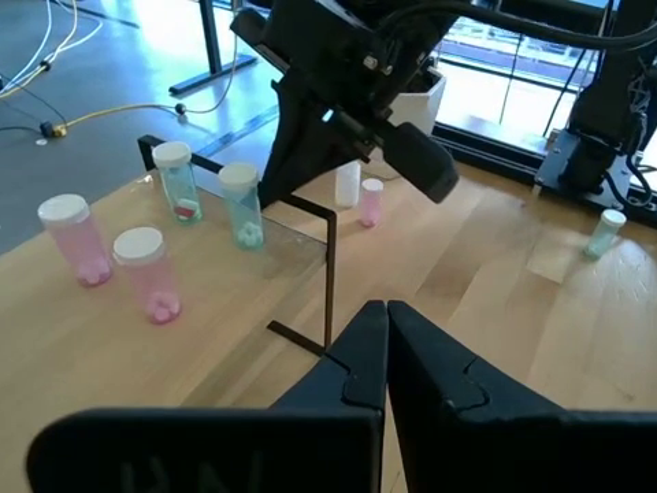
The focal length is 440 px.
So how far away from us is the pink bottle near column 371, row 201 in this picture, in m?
0.574 m
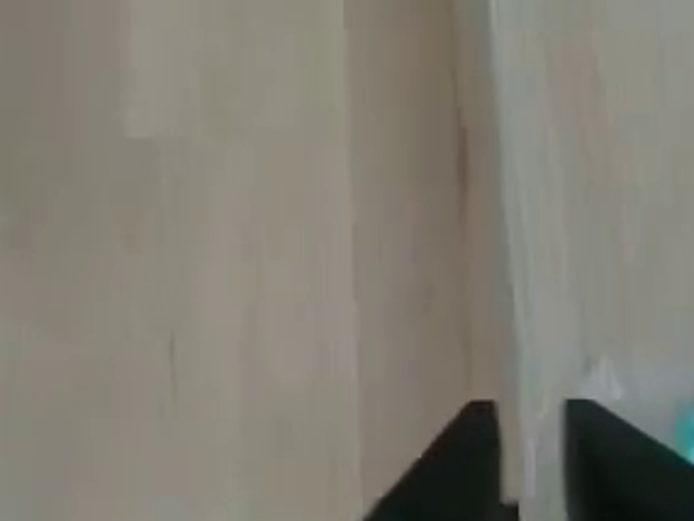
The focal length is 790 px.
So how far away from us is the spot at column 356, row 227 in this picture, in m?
0.346 m
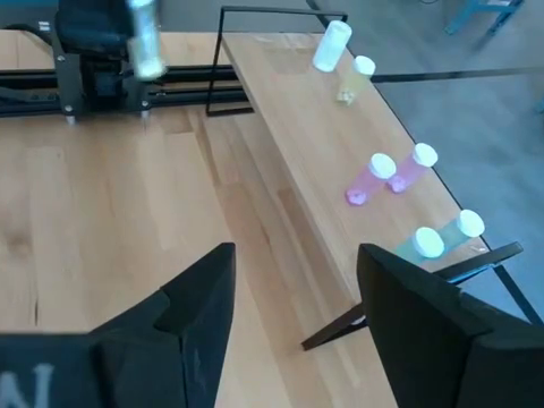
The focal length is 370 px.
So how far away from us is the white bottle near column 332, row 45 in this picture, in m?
0.490 m
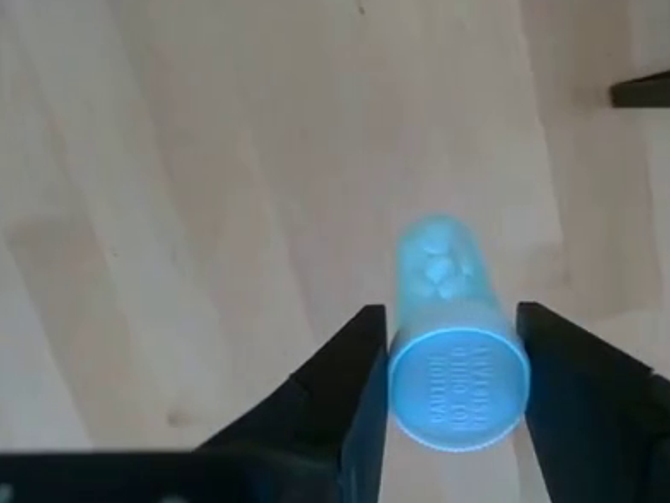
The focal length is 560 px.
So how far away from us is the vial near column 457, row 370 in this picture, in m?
0.092 m
